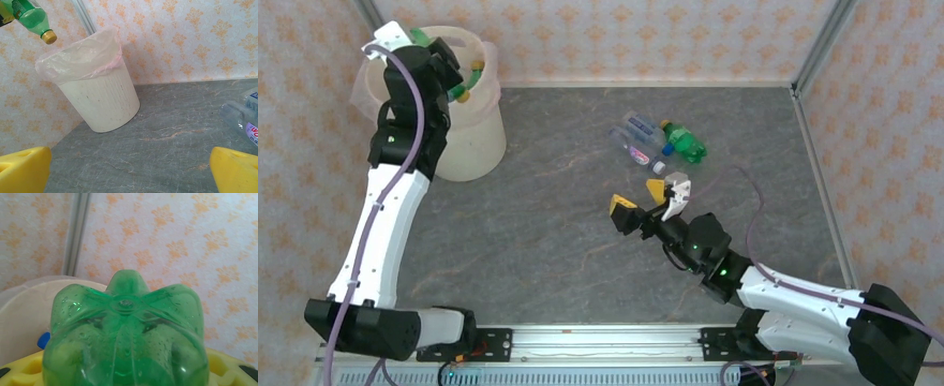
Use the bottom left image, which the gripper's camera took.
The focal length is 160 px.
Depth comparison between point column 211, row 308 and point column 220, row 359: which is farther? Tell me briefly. Probably point column 211, row 308.
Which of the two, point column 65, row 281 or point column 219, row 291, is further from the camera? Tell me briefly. Probably point column 219, row 291.
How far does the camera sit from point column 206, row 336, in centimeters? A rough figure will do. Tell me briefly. It's roughly 50cm from the lens.
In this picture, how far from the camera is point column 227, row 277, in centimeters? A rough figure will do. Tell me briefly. Depth: 41cm.
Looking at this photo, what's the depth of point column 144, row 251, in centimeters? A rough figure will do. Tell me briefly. I'd estimate 45cm.
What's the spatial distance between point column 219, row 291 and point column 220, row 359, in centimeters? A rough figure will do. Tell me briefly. My estimate is 42cm.
